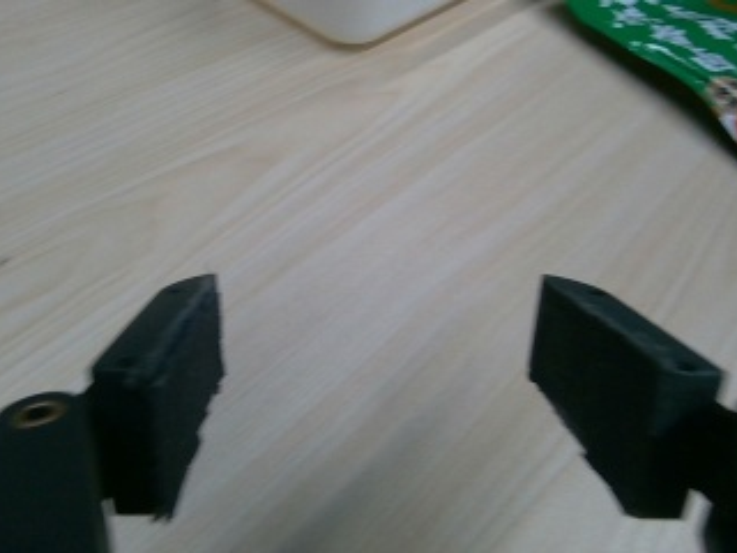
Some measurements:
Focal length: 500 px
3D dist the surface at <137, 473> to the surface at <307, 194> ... 15.6 centimeters
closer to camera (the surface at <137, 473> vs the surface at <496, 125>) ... The surface at <137, 473>
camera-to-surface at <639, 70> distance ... 29.2 centimeters
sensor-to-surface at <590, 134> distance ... 25.3 centimeters
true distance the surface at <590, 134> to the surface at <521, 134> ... 3.5 centimeters
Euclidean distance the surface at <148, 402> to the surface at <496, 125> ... 22.6 centimeters
